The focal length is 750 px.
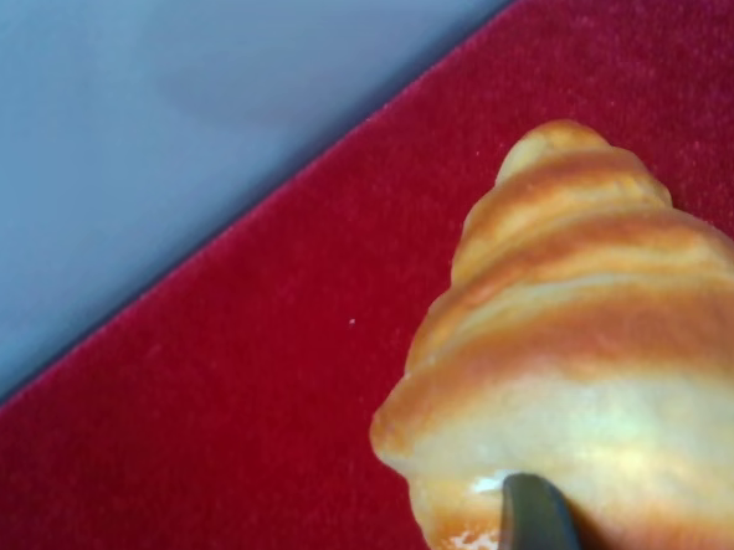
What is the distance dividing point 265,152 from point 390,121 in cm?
3.5

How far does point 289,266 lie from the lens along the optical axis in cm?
18.6

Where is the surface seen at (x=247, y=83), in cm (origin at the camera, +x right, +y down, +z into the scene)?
(-2.9, -4.7, 18.8)

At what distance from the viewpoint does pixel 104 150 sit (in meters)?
0.17

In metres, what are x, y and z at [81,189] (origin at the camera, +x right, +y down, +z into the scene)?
(-0.066, -0.020, 0.177)

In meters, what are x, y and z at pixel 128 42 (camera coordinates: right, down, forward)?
(-0.050, -0.049, 0.163)

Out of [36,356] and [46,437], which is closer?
[46,437]

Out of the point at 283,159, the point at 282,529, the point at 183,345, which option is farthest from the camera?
the point at 283,159

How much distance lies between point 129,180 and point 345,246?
5.4 centimetres

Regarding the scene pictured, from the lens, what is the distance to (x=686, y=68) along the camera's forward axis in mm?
194

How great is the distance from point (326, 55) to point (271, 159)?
0.03 meters

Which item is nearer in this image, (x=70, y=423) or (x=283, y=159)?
(x=70, y=423)

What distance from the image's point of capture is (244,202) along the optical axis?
8.19 inches

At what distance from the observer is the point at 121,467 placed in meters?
0.17

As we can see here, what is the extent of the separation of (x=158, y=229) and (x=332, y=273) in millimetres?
49

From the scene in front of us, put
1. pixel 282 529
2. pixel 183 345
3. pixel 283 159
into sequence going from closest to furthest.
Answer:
pixel 282 529
pixel 183 345
pixel 283 159

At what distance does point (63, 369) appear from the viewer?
18.3cm

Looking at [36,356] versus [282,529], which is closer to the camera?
[282,529]

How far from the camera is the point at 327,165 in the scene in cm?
19.9

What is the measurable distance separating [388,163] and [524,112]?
3.8cm

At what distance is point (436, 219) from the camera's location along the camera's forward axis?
0.608ft

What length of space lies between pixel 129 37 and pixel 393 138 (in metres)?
0.07

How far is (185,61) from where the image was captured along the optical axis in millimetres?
174
